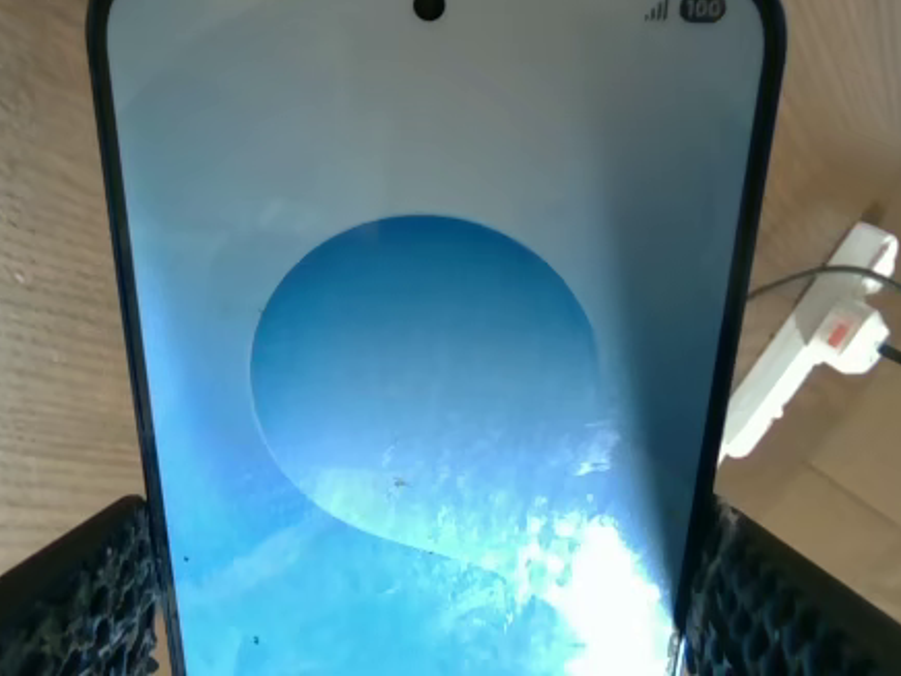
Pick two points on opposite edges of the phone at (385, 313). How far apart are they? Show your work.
Real size ~ 7.1 cm
Opposite edges: (122, 313), (740, 313)
Size in pixels = 740 - 122 = 618 px
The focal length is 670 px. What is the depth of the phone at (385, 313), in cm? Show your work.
Distance = focal length * real size / size in pixels = 670 * 7.1 / 618 = 7.7 cm
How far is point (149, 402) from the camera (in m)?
0.080
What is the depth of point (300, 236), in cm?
7.4
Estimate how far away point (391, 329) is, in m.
0.077
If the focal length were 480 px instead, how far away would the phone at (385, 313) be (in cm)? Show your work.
Distance = focal length * real size / size in pixels = 480 * 7.1 / 618 = 5.5 cm
